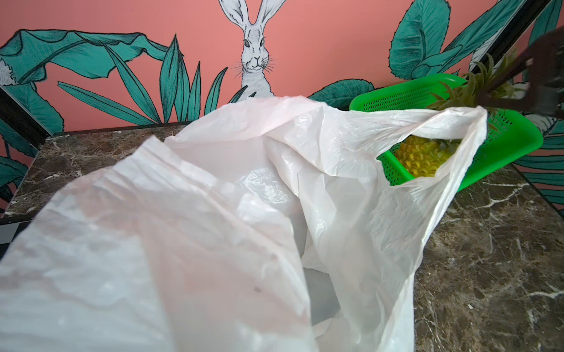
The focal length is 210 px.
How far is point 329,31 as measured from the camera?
19.11 inches

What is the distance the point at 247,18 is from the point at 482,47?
0.66m

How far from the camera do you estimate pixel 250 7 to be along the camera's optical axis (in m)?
0.42

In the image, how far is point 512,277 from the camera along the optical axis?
1.270 ft

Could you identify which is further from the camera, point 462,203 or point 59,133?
point 59,133

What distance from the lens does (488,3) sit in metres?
0.51

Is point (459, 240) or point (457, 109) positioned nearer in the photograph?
point (457, 109)

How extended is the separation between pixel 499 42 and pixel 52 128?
3.883ft

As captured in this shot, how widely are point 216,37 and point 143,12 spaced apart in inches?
5.17

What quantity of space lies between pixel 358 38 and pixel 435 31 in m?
0.21

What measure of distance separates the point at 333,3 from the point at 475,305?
1.942 ft

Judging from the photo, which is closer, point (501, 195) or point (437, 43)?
point (501, 195)

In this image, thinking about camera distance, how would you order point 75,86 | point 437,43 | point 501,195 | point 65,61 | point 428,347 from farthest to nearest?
point 437,43
point 501,195
point 75,86
point 65,61
point 428,347

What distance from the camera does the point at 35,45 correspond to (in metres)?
0.38

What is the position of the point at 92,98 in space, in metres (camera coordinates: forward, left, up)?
(0.474, 0.435, 0.167)

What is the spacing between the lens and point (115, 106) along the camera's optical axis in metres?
0.50

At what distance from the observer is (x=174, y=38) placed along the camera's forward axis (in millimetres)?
425

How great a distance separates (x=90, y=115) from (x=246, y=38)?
41.7 cm

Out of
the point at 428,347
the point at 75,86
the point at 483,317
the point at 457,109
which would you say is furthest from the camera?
the point at 75,86

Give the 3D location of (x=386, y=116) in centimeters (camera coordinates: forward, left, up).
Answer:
(24.2, -11.9, 6.3)

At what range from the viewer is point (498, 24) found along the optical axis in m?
0.56

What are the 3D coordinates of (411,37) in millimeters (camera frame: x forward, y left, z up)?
(539, -332, 332)

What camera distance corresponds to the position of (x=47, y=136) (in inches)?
19.90
